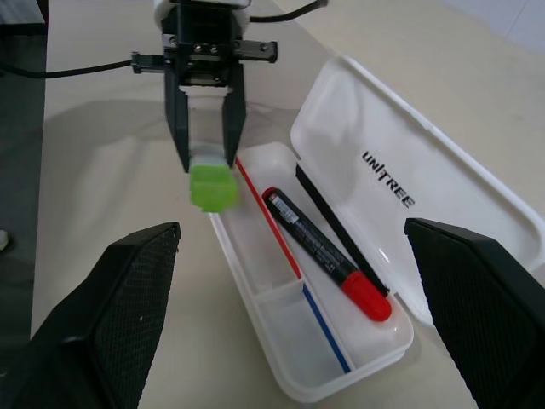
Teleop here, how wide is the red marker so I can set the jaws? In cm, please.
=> Roughly 1.5 cm.
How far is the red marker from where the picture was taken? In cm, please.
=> Close to 21.3 cm.
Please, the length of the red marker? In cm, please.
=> 12.2 cm.
